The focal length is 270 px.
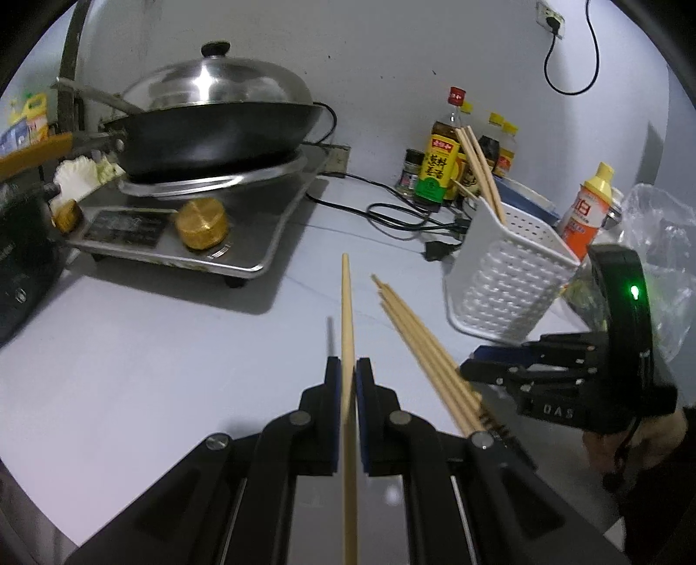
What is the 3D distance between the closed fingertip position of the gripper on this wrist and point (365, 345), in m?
0.094

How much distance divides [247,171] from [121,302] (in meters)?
0.195

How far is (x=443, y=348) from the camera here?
0.226m

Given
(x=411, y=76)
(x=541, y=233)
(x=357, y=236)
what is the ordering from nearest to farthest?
(x=541, y=233) → (x=357, y=236) → (x=411, y=76)

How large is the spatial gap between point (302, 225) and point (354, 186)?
231mm

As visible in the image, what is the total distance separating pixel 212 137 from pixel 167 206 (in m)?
0.079

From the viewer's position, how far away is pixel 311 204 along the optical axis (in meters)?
0.428

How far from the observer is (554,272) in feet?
0.597

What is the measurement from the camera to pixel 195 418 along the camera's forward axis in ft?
0.484

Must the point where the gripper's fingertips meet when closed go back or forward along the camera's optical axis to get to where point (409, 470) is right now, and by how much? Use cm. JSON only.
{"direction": "back", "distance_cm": 7.1}

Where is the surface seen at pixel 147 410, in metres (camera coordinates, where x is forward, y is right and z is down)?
(0.140, -0.141, 0.082)

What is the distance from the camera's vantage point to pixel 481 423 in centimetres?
17.2

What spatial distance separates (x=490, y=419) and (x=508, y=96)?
2.177 feet

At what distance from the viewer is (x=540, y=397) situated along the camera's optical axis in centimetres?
11.6

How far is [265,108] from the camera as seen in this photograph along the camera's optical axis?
19.8 centimetres

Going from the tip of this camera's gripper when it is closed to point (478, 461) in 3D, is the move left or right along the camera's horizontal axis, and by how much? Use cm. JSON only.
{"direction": "right", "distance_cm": 3.7}

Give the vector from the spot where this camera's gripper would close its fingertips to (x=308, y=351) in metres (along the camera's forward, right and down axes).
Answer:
(0.078, -0.029, 0.009)

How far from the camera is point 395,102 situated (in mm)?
458

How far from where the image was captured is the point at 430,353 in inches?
8.64

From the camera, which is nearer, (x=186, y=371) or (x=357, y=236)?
(x=186, y=371)

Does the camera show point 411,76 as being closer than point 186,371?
No

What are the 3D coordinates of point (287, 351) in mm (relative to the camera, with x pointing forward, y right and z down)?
(206, -45, 44)

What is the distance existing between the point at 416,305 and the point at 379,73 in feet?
1.653

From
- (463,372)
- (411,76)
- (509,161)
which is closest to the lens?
(463,372)

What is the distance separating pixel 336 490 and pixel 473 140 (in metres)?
0.333

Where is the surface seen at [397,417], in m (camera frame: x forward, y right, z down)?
(0.079, 0.017, 0.039)

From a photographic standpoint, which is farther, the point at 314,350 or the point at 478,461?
the point at 314,350
